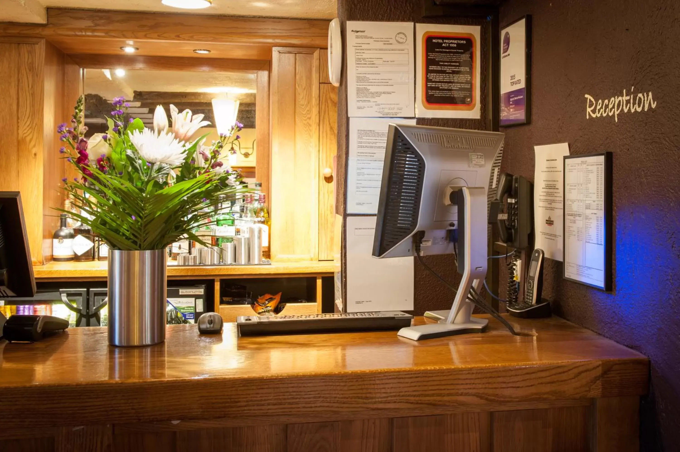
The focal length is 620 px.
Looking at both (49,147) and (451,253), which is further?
(49,147)

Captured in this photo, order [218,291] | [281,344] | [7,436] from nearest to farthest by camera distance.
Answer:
[7,436], [281,344], [218,291]

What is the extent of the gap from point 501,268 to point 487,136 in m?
0.73

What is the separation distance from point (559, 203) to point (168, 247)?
2414 mm

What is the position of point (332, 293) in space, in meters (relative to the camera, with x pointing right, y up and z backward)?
(-0.05, -0.40, -3.62)

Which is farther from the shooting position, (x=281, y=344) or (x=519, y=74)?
(x=519, y=74)

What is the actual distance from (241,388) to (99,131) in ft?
9.84

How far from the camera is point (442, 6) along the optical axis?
231 centimetres

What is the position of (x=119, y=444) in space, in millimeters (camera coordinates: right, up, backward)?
(-486, -483, -1365)

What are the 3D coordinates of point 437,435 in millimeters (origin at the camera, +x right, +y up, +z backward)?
(232, -500, -1476)

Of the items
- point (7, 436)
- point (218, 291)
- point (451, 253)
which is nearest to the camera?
point (7, 436)

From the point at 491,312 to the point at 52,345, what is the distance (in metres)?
1.19

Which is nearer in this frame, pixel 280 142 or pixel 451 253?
pixel 451 253

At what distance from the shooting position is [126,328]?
156cm

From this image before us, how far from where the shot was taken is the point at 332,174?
3637 millimetres

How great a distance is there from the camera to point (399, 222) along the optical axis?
1.73 m

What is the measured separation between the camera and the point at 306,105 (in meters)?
3.62

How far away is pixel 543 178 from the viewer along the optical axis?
2.01 meters

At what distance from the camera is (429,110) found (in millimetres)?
2361

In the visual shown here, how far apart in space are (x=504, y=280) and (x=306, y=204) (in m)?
1.59

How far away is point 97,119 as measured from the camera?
385 centimetres

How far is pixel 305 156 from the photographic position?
11.9 ft

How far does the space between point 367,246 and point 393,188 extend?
2.38 ft
